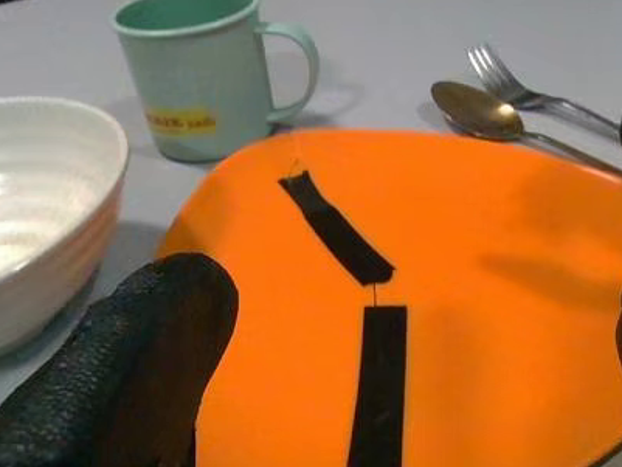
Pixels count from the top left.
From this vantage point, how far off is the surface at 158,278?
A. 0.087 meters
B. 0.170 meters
A
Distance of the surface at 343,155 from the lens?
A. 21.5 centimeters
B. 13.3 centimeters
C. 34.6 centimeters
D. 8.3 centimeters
C
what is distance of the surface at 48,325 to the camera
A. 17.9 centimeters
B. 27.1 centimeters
B
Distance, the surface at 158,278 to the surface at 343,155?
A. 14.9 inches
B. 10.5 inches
B
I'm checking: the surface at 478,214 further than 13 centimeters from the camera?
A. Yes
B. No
A
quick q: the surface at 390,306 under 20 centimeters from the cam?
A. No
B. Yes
A
